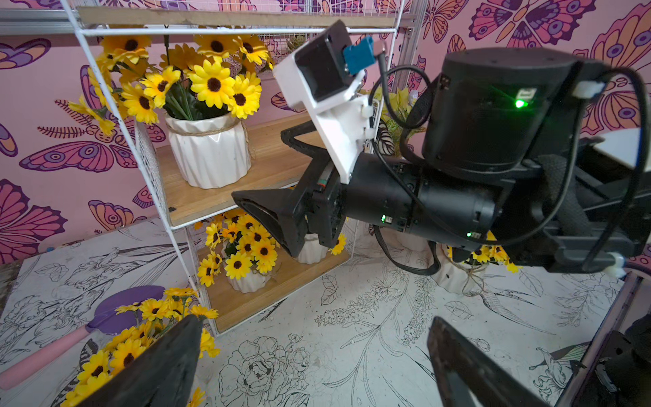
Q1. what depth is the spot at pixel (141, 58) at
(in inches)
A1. From where the picture was taken, the spot at pixel (141, 58) is about 7.8 inches away.

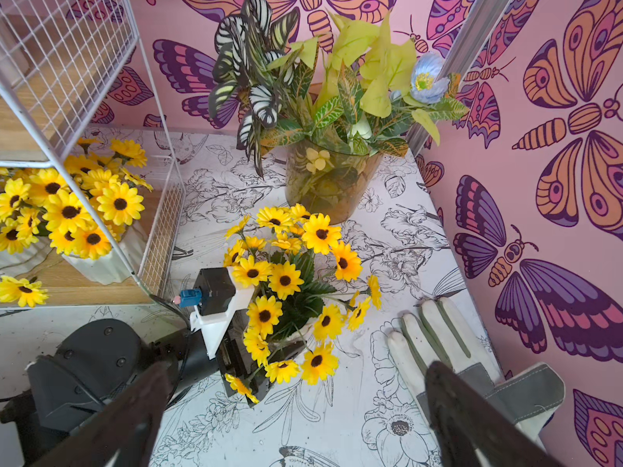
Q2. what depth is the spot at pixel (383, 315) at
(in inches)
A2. From where the picture was taken, the spot at pixel (383, 315) is about 16.2 inches away.

